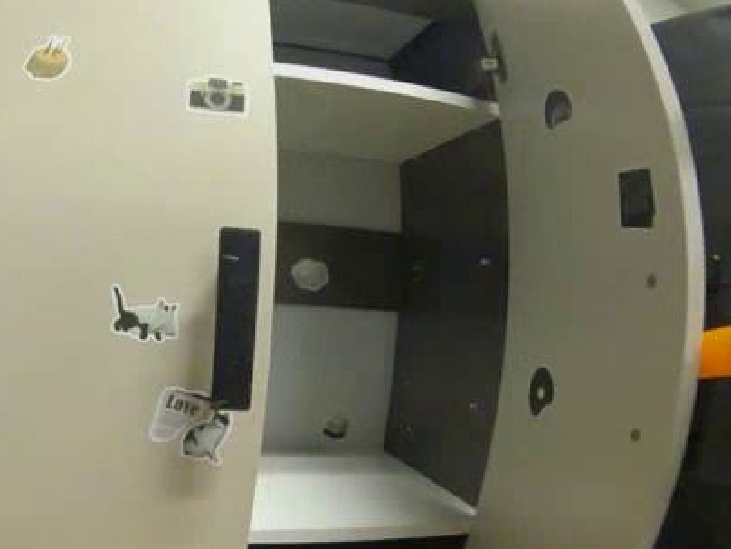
Query: Can you tell if the point at x=364, y=156 is more than 50 centimeters away from the camera? Return a boolean.
Result: true
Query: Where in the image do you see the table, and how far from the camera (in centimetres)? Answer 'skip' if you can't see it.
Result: skip
Query: How far is the point at x=543, y=508 to the point at x=187, y=216? Use centimetres.
Result: 39.1 centimeters
